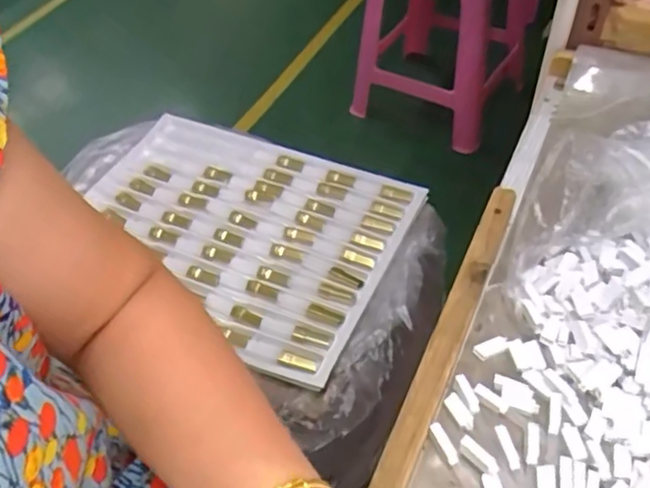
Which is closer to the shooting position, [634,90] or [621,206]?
[621,206]

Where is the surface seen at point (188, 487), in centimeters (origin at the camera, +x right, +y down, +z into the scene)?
(-6.7, 12.0, 30.6)

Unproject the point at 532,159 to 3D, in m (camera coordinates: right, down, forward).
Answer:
(0.191, -0.078, 0.574)

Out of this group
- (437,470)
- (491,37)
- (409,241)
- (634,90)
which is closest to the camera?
(437,470)

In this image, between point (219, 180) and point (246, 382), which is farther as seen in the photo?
point (219, 180)

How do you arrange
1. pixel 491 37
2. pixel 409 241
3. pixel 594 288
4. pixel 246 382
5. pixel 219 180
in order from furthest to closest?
pixel 491 37 → pixel 219 180 → pixel 409 241 → pixel 594 288 → pixel 246 382

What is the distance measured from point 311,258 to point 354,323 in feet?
0.33

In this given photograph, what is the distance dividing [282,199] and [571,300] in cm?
44.5

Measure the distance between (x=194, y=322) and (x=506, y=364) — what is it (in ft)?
0.70

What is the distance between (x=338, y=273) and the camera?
717 millimetres

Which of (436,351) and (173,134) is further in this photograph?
(173,134)

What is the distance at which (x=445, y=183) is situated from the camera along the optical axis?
1.61m

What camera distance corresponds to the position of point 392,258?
74.3 centimetres

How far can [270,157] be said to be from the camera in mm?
863

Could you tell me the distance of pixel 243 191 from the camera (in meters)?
0.81

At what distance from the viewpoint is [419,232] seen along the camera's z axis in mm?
763

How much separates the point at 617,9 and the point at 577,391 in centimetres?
41.6

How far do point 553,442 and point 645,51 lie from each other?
0.45 meters

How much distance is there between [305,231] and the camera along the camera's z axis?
0.76m

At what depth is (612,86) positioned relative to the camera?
0.65m

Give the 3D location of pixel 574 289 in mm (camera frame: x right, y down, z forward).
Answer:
(177, 32, 442)

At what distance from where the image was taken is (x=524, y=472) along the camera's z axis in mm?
373

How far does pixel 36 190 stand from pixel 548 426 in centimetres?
32.3
